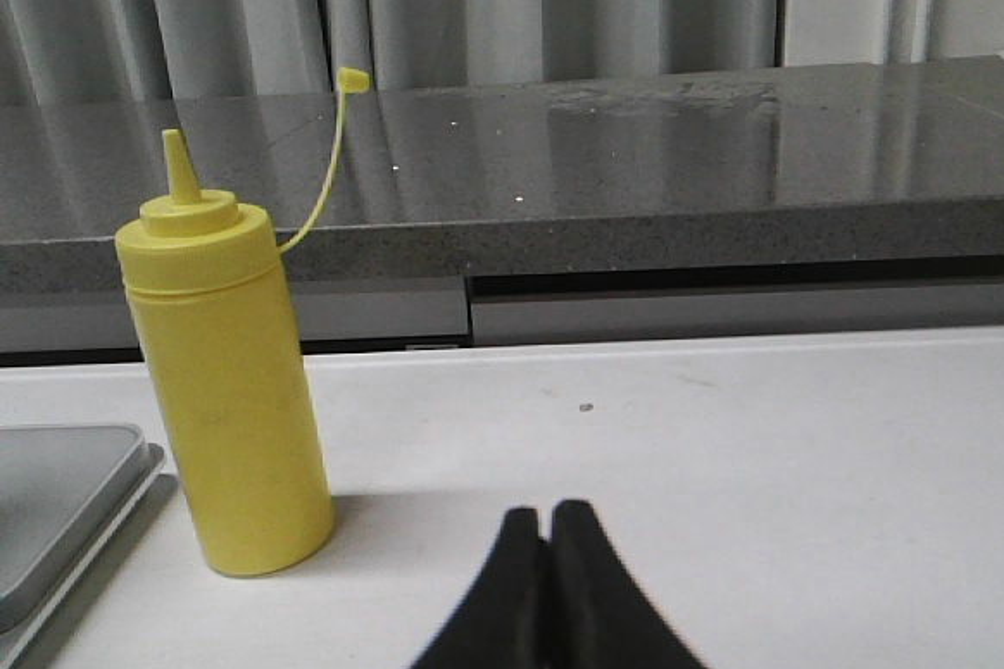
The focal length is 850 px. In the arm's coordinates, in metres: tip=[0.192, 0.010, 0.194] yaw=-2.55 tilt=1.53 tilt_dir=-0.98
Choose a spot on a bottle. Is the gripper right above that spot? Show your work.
Bottle: pixel (209, 300)
Going straight down, the gripper lands: below the picture
Gap right in the picture ≈ -0.140 m
Gap up in the picture ≈ 0.220 m
Picture right, in the arm's axes = (cos(yaw), sin(yaw)) = (cos(-2.55), sin(-2.55)) = (-0.830, -0.558)
Picture up, in the arm's axes = (-sin(yaw), cos(yaw)) = (0.558, -0.830)
Move = gap right × picture right + gap up × picture up = -0.140 × (-0.830, -0.558) + 0.220 × (0.558, -0.830) = (0.239, -0.104) m
Goal = tip + move = (0.192, 0.010) + (0.239, -0.104) = (0.431, -0.094) m
Distance to move = √(0.239² + (-0.104)²) = 0.261 m
Lined up (within 0.02 m)? 0.261 ≥ 0.02, so no
